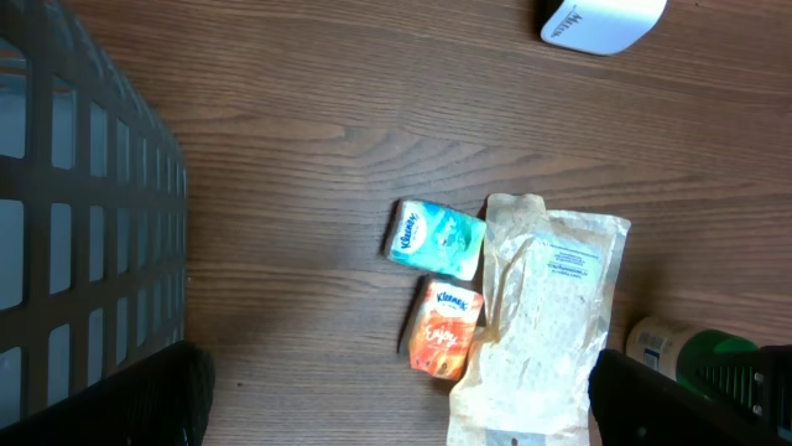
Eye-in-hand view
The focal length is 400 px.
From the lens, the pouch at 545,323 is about 33.9cm away.
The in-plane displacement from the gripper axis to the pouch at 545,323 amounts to 12.4cm right and 15.3cm down.
